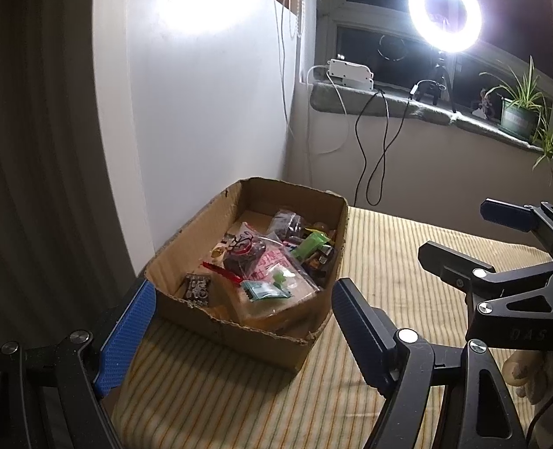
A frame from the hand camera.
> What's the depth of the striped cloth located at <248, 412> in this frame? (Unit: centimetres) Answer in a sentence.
The camera sees the striped cloth located at <248, 412> at a depth of 19 centimeters.
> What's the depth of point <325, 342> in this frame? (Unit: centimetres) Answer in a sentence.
The camera sees point <325, 342> at a depth of 26 centimeters.
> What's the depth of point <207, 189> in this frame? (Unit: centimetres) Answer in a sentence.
The camera sees point <207, 189> at a depth of 35 centimeters.
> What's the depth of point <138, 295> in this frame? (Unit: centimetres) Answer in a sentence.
The camera sees point <138, 295> at a depth of 9 centimeters.
